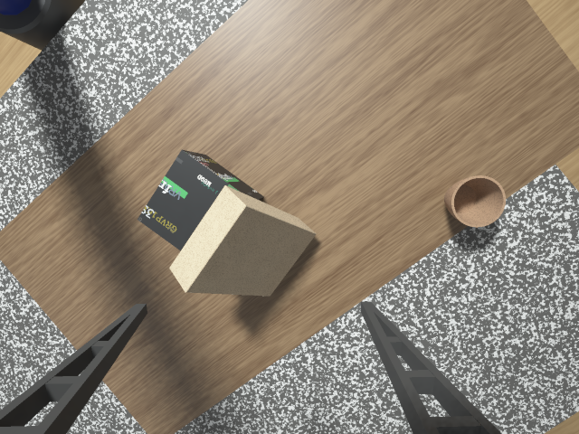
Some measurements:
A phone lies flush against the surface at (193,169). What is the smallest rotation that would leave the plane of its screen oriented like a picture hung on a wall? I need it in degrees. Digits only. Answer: 90
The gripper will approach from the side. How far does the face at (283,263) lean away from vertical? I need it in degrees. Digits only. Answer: 34
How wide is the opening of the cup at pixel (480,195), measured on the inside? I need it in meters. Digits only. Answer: 0.042
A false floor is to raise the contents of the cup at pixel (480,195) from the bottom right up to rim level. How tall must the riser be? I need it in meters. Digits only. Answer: 0.034
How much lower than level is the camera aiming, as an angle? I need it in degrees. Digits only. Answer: 81
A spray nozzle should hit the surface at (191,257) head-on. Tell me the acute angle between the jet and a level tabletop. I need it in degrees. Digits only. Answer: 56
